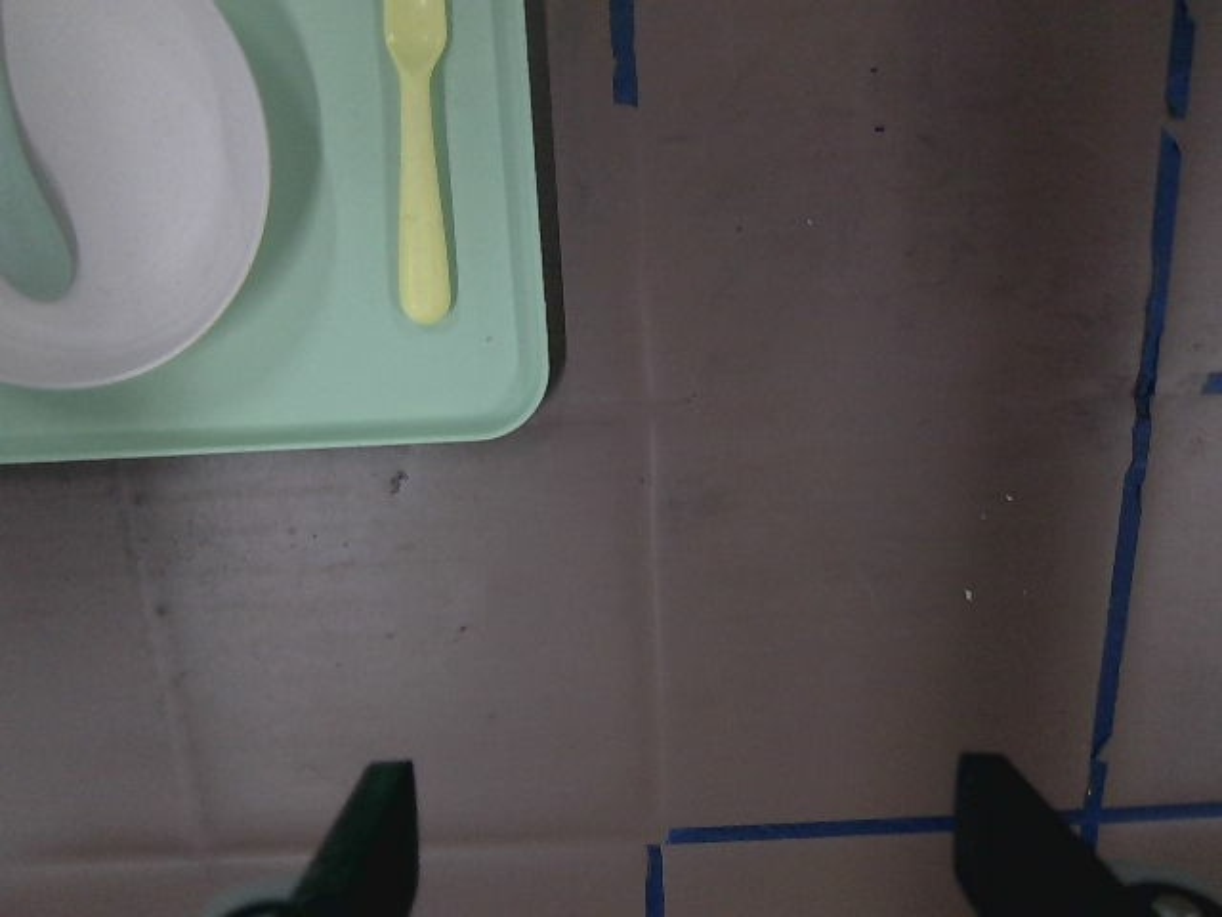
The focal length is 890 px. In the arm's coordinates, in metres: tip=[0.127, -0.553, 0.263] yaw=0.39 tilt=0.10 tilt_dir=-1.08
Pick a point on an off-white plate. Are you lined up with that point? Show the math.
Off-white plate: at (138, 96)
Going straight down, the gripper lands at: (638, 468)
Gap right in the image ≈ -0.205 m
Gap up in the image ≈ 0.169 m
Image right, in the arm's axes = (cos(yaw), sin(yaw)) = (cos(0.39), sin(0.39)) = (0.925, 0.380)
Image up, in the arm's axes = (-sin(yaw), cos(yaw)) = (-0.380, 0.925)
Move = gap right × image right + gap up × image up = -0.205 × (0.925, 0.380) + 0.169 × (-0.380, 0.925) = (-0.254, 0.078) m
Goal = tip + move = (0.127, -0.553) + (-0.254, 0.078) = (-0.127, -0.475) m
Length of the move = √((-0.254)² + 0.078²) = 0.266 m
Lined up (within 0.02 m)? 0.266 ≥ 0.02, so no
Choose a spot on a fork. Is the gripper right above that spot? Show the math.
Fork: at (417, 33)
Going straight down, the gripper lands at: (638, 468)
Gap right in the image ≈ -0.087 m
Gap up in the image ≈ 0.188 m
Image right, in the arm's axes = (cos(yaw), sin(yaw)) = (cos(0.39), sin(0.39)) = (0.925, 0.380)
Image up, in the arm's axes = (-sin(yaw), cos(yaw)) = (-0.380, 0.925)
Move = gap right × image right + gap up × image up = -0.087 × (0.925, 0.380) + 0.188 × (-0.380, 0.925) = (-0.152, 0.141) m
Goal = tip + move = (0.127, -0.553) + (-0.152, 0.141) = (-0.025, -0.412) m
Length of the move = √((-0.152)² + 0.141²) = 0.207 m
Lined up (within 0.02 m)? 0.207 ≥ 0.02, so no
